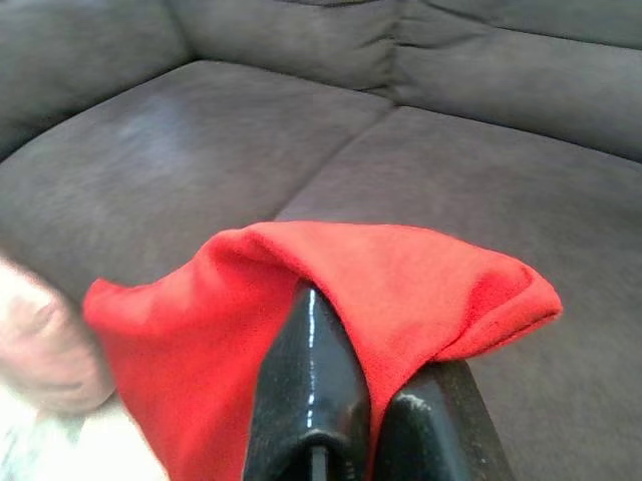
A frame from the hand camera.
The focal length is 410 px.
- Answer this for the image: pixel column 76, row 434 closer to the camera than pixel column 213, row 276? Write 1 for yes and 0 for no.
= 0
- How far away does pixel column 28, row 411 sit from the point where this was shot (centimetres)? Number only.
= 82.0
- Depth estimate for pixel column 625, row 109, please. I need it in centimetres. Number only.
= 50.0
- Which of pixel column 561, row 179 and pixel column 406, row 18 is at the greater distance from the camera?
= pixel column 406, row 18
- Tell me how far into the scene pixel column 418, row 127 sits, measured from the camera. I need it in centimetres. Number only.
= 60.6
